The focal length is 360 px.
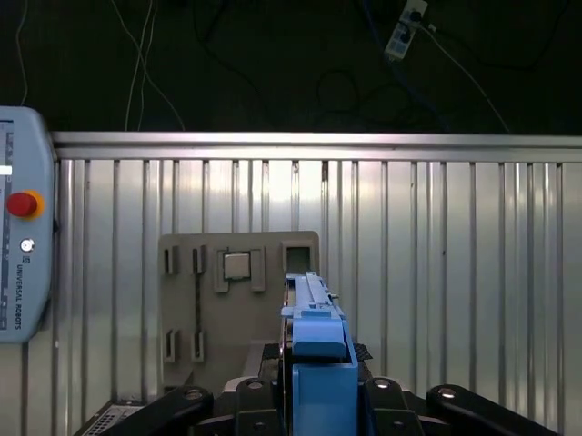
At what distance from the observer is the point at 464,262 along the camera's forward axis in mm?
486

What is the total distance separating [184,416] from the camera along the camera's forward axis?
0.324 ft

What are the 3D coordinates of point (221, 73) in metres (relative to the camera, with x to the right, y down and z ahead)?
(-0.246, -0.545, 1.315)

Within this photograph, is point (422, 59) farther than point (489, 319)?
Yes

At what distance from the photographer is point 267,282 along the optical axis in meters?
0.47

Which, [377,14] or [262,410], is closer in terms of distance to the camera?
[262,410]

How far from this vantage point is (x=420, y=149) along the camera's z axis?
48.8cm

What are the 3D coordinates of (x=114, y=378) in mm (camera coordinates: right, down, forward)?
(-233, 209, 477)

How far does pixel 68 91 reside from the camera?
132.5cm

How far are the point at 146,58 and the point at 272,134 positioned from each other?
1.09 meters

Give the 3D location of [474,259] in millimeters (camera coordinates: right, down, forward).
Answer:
(251, 51, 486)

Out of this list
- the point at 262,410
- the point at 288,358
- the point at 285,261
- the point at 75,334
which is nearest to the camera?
the point at 262,410

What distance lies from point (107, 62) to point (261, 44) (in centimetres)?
57.4

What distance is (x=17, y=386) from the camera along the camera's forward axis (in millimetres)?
475

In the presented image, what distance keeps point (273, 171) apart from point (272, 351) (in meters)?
0.36

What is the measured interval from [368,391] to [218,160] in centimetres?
41.5

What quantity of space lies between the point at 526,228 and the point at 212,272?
0.43m

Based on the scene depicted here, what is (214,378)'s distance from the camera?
0.47 metres

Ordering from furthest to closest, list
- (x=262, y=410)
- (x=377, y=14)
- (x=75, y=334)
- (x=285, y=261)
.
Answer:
1. (x=377, y=14)
2. (x=75, y=334)
3. (x=285, y=261)
4. (x=262, y=410)

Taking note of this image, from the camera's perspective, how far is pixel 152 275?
48.0cm

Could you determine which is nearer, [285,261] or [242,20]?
[285,261]

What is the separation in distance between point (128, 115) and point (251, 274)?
1.11m

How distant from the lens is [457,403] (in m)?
0.10
